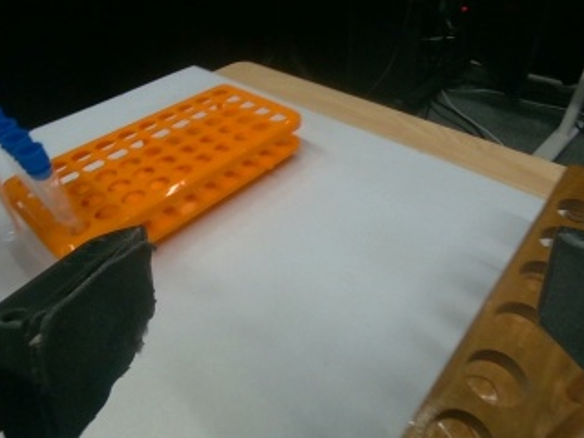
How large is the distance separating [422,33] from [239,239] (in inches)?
58.93

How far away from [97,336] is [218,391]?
0.190 meters

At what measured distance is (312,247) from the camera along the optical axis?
12.64 inches

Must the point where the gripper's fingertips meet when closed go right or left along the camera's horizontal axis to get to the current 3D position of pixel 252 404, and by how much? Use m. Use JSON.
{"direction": "left", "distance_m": 0.035}

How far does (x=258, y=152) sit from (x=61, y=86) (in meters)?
0.912

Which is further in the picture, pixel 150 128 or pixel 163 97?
pixel 163 97

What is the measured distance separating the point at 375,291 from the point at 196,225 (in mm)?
164

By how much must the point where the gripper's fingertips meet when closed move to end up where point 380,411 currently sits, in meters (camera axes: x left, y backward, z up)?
(-0.038, -0.111, -0.103)

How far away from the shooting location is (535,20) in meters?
1.327

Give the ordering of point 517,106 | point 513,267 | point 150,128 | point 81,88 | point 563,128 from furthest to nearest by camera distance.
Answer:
point 517,106 > point 563,128 > point 81,88 > point 150,128 > point 513,267

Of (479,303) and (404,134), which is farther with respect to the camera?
(404,134)

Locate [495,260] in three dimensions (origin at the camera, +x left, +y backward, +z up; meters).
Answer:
(-0.155, -0.297, -0.031)

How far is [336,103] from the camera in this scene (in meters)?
0.545

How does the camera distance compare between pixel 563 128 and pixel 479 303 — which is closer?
pixel 479 303

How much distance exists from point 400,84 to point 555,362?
1.602 m

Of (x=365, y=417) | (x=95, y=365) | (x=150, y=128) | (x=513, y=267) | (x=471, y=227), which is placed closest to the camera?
(x=95, y=365)

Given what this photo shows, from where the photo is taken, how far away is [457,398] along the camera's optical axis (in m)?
0.142

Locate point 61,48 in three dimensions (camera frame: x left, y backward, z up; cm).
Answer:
(57.4, -99.9, 42.6)

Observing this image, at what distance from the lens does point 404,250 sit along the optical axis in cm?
31.1

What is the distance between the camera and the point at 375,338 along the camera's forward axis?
0.257 meters

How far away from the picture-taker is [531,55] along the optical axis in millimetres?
1377

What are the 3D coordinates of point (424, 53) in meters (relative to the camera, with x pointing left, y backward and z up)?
(-0.544, -1.603, 0.678)

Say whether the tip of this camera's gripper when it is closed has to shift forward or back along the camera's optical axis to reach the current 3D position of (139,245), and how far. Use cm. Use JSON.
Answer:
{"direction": "back", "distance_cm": 3.2}

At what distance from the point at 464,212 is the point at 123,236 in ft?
1.040

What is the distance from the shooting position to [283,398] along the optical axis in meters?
0.232

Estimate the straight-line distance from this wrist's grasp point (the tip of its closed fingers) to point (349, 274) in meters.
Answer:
0.191

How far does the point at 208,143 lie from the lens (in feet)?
1.221
